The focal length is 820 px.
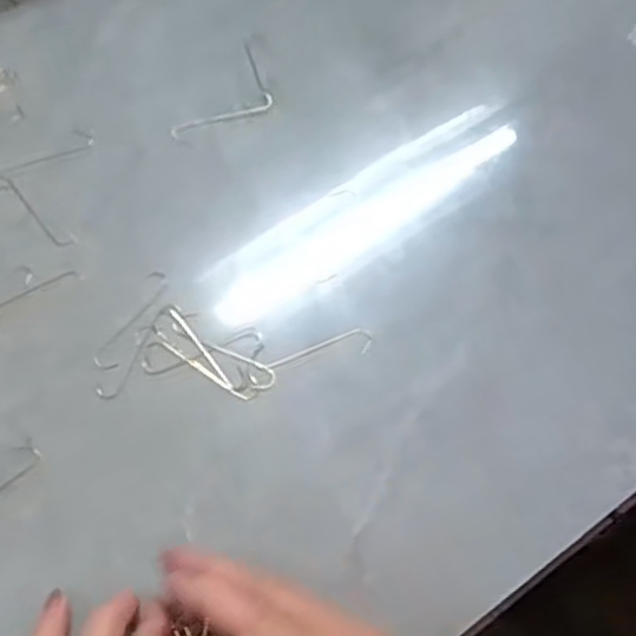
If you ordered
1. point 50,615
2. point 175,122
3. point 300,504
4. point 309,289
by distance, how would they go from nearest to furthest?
1. point 50,615
2. point 300,504
3. point 309,289
4. point 175,122

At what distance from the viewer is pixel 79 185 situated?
0.473m

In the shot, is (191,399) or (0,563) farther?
(191,399)

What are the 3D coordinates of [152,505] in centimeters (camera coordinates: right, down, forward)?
(-8.1, 9.2, 38.9)

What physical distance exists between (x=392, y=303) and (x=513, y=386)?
0.078 meters

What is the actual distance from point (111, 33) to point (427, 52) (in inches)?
7.87

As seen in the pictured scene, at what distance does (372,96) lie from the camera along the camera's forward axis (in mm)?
525

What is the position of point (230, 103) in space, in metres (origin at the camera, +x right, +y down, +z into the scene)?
(-0.054, -0.127, 0.508)

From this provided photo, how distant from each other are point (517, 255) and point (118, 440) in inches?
9.56

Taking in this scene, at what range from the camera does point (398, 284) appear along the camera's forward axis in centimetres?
45.8

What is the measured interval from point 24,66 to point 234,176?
15.1cm

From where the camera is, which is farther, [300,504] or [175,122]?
[175,122]

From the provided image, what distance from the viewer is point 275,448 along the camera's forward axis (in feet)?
1.334

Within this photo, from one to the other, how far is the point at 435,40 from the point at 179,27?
164 mm

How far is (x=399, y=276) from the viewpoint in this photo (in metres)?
0.460

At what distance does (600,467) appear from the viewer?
16.59 inches

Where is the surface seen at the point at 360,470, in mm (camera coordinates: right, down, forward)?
(21, 77, 409)

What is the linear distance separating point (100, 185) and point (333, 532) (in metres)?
0.238

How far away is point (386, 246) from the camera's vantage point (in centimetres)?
46.8

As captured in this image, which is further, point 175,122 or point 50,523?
point 175,122

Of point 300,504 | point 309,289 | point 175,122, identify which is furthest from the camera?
point 175,122

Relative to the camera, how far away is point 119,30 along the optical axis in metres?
0.528

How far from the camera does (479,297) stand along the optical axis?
463mm
